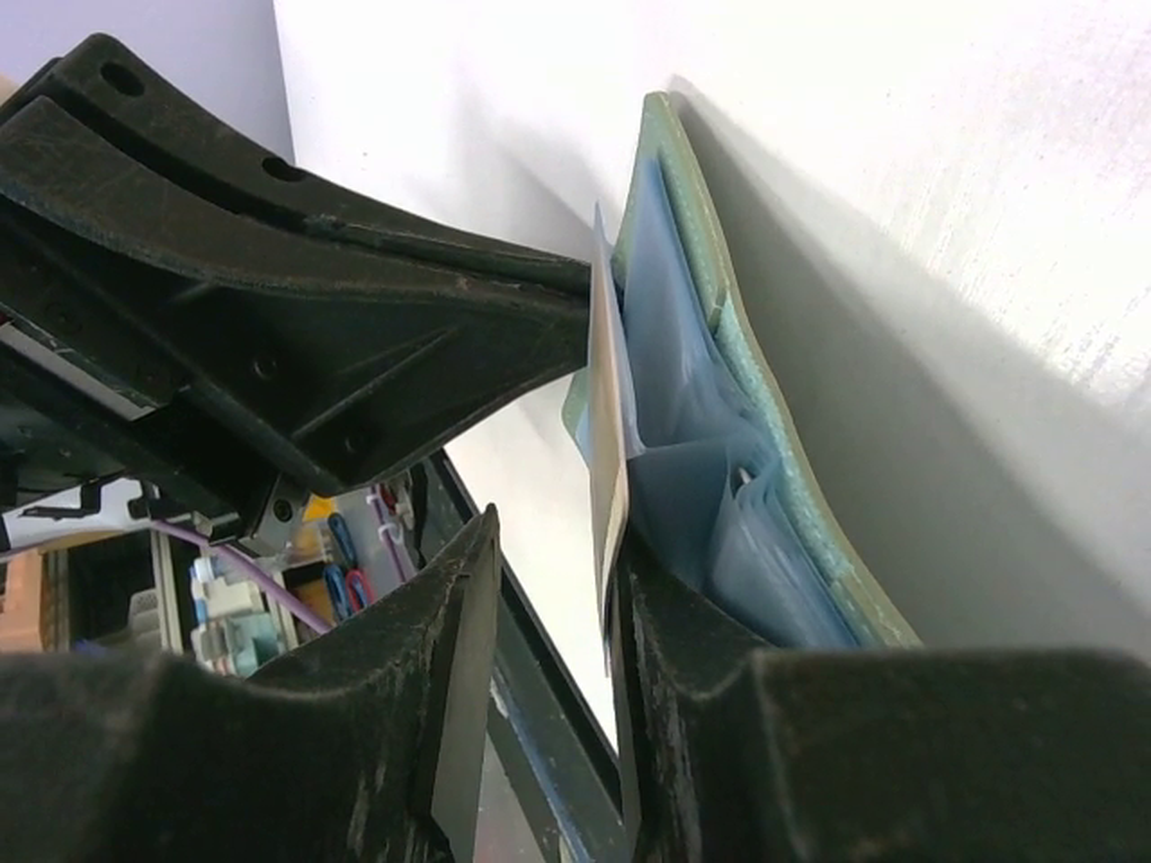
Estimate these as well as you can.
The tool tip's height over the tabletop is 3.5 centimetres.
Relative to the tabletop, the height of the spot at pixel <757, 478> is 2.1 centimetres.
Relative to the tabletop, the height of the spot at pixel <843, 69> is 0.0 centimetres.
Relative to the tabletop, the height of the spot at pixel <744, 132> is 0.0 centimetres.
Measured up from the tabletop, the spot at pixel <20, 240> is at 11.5 centimetres.
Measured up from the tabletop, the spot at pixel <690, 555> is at 2.5 centimetres.
